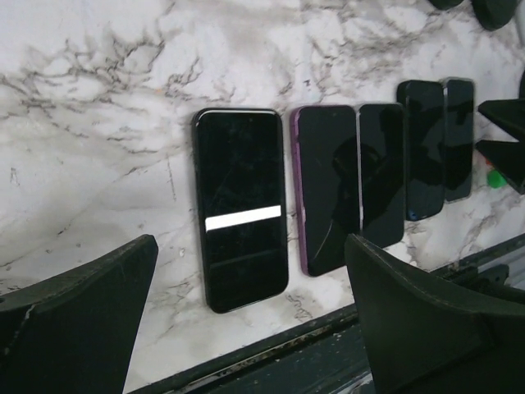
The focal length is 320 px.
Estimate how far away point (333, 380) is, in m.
0.318
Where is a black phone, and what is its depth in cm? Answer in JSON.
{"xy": [422, 98], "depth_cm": 34.1}
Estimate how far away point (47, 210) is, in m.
0.176
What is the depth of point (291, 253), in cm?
27.4
